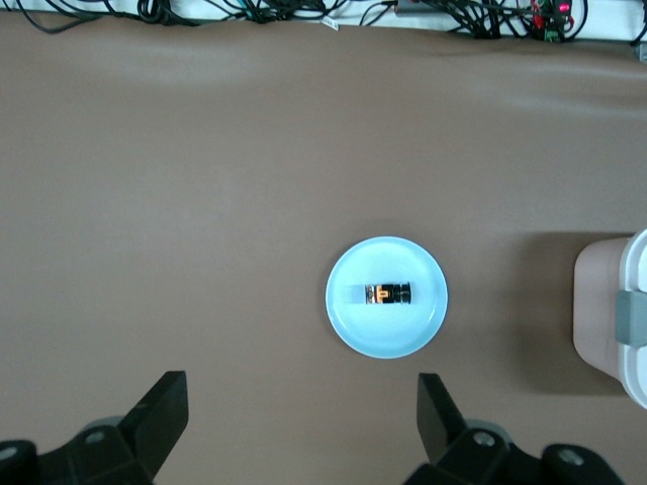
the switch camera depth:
582 millimeters
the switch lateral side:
right
